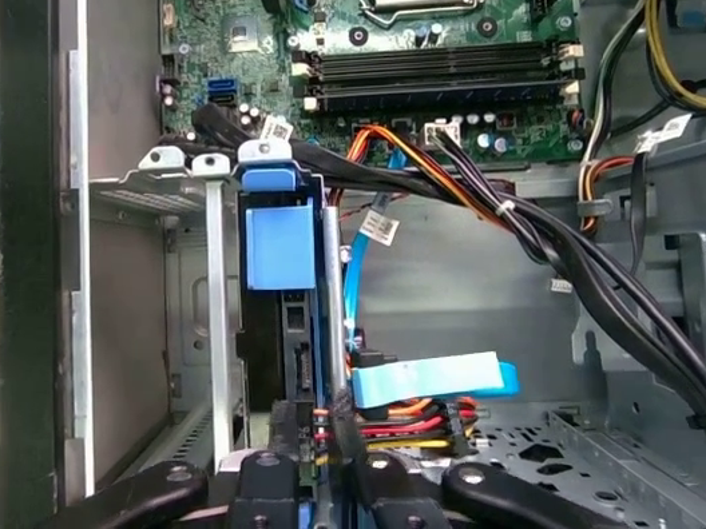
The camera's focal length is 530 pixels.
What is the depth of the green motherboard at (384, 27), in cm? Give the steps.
Actual span ≈ 24.4 cm
Endpoints: (162, 27), (575, 27)
Span in the image = 575 − 162 = 413 px
Depth = focal length × actual span ÷ span in the image = 530 × 24.4 ÷ 413 = 31.3 cm
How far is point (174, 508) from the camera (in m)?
0.096
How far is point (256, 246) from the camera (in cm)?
16.8
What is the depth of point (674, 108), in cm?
30.0
